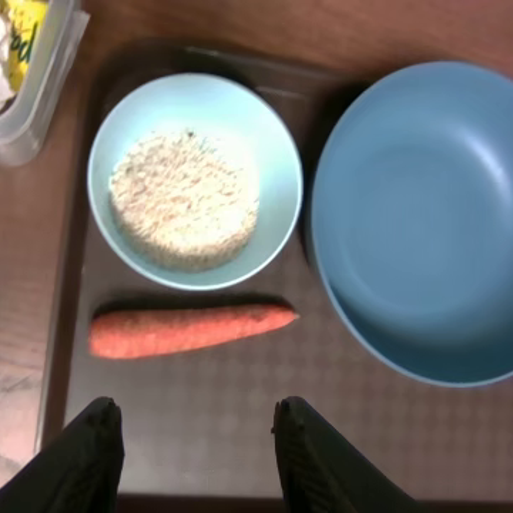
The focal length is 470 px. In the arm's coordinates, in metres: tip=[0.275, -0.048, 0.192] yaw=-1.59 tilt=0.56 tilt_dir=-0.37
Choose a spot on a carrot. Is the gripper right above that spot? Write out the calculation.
Carrot: at (131, 334)
Where the gripper would land: (128, 334)
Gap right in the image ≈ 0.002 m
Gap up in the image ≈ 0.000 m
Image right, in the arm's axes = (cos(yaw), sin(yaw)) = (cos(-1.59), sin(-1.59)) = (-0.019, -1.000)
Image up, in the arm's axes = (-sin(yaw), cos(yaw)) = (1.000, -0.019)
Move = gap right × image right + gap up × image up = 0.002 × (-0.019, -1.000) + 0.000 × (1.000, -0.019) = (0.000, -0.002) m
Goal = tip + move = (0.275, -0.048) + (0.000, -0.002) = (0.275, -0.050) m
Distance to move = √(0.000² + (-0.002)²) = 0.002 m
Lined up (within 0.02 m)? 0.002 < 0.02, so yes
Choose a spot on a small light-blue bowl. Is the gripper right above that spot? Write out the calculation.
Small light-blue bowl: at (195, 101)
Where the gripper would land: (128, 334)
Gap right in the image ≈ 0.037 m
Gap up in the image ≈ 0.137 m
Image right, in the arm's axes = (cos(yaw), sin(yaw)) = (cos(-1.59), sin(-1.59)) = (-0.019, -1.000)
Image up, in the arm's axes = (-sin(yaw), cos(yaw)) = (1.000, -0.019)
Move = gap right × image right + gap up × image up = 0.037 × (-0.019, -1.000) + 0.137 × (1.000, -0.019) = (0.136, -0.040) m
Goal = tip + move = (0.275, -0.048) + (0.136, -0.040) = (0.411, -0.088) m
Distance to move = √(0.136² + (-0.040)²) = 0.142 m
Lined up (within 0.02 m)? 0.142 ≥ 0.02, so no
